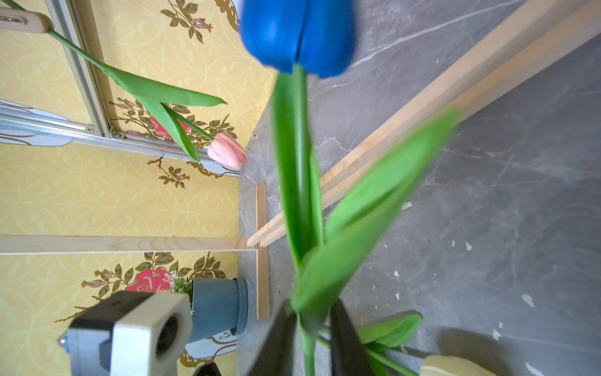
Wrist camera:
how much behind point (63, 20) is point (195, 210)
No need to be exact. Don't use digits.
=> thirty-six centimetres
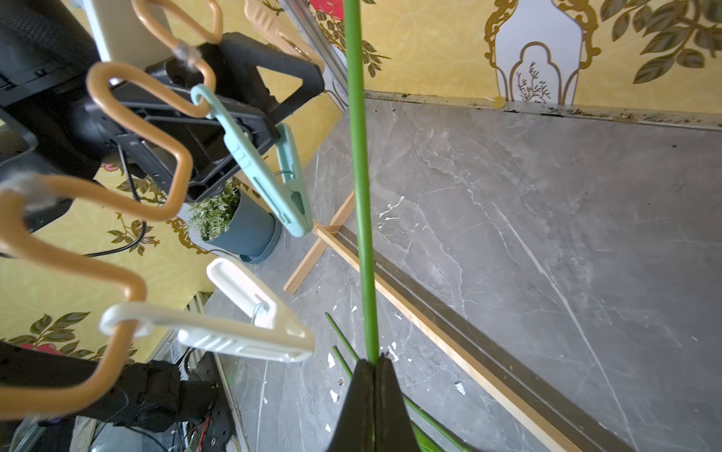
how much behind point (249, 152) is point (337, 379)
No need to be exact. Don't use digits.
=> twenty-six centimetres
